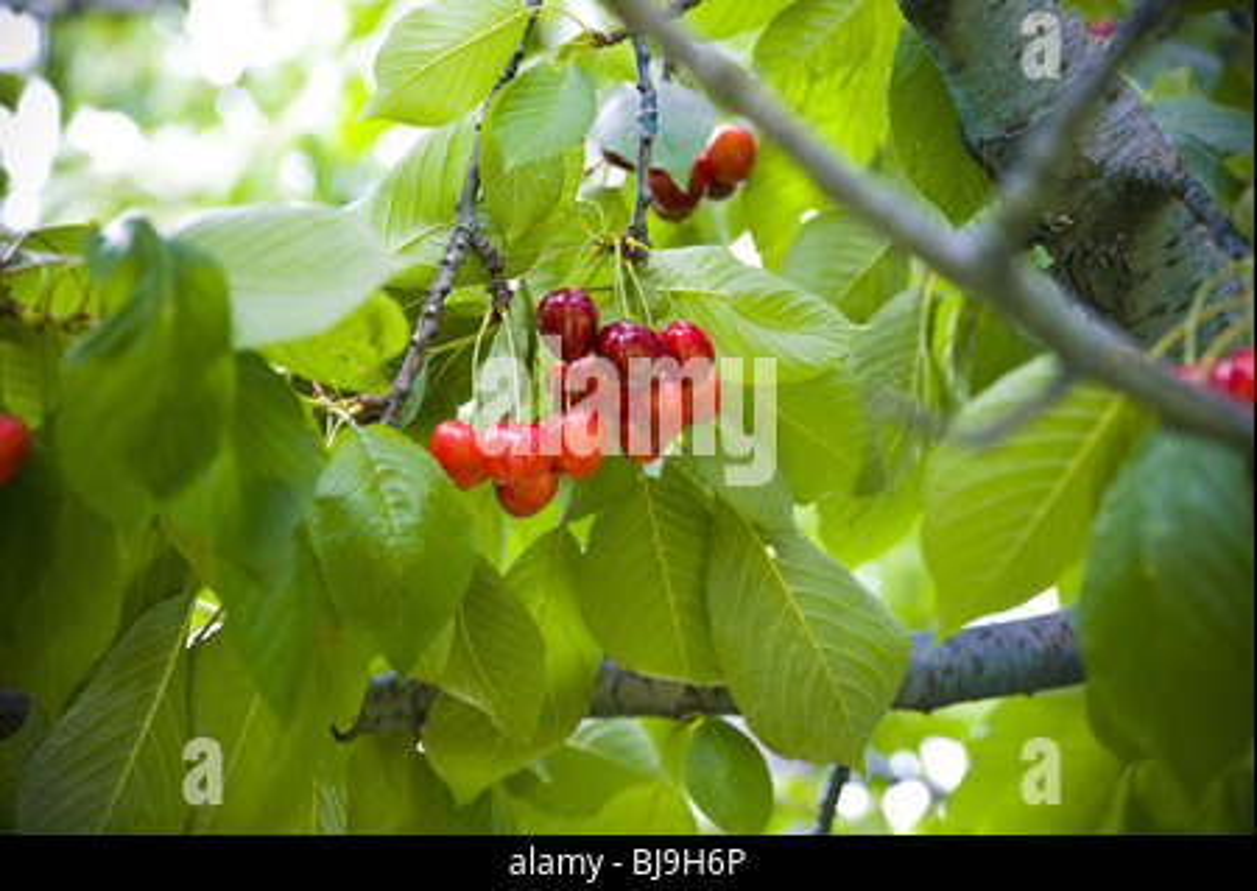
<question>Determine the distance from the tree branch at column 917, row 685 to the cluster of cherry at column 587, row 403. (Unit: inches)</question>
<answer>10.4 inches</answer>
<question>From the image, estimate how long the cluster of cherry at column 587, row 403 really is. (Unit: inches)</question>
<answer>4.2 inches</answer>
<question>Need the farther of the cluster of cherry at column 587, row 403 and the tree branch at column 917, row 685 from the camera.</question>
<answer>the tree branch</answer>
